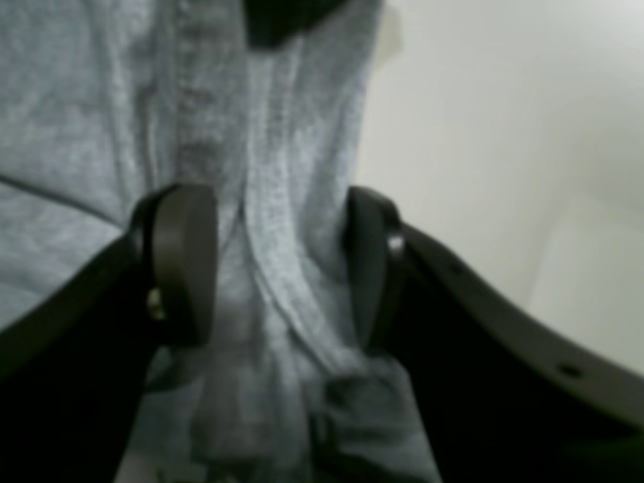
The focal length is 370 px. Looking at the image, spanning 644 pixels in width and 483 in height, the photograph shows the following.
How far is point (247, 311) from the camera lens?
0.114 m

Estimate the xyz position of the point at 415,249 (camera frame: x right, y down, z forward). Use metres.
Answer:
(0.020, 0.002, 0.086)

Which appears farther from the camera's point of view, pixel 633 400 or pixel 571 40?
pixel 571 40

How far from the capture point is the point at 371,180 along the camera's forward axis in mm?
107

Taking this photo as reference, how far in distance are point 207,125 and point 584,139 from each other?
99mm

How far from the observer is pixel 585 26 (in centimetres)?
9.3

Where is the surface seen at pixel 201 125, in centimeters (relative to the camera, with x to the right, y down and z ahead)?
(-3.7, -3.5, 10.9)

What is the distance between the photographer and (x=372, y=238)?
3.66 inches

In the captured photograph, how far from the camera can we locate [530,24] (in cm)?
9.5

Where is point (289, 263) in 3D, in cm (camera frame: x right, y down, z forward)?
(-1.0, 0.7, 11.2)

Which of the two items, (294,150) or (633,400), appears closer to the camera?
(633,400)

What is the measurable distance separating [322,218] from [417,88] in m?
0.043

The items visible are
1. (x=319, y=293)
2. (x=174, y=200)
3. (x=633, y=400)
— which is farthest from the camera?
(x=319, y=293)

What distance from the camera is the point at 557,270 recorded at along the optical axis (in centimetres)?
10.6

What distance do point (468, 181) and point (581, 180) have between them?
0.026m

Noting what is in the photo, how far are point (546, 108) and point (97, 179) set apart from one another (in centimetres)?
13.3

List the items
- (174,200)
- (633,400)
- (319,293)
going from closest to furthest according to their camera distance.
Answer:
1. (633,400)
2. (174,200)
3. (319,293)

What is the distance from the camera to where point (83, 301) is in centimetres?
6.5

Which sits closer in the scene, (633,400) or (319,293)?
(633,400)

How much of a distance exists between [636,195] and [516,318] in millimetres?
57

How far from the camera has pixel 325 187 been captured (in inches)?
4.24

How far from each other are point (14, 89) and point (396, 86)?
131 millimetres

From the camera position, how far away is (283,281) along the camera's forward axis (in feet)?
0.367
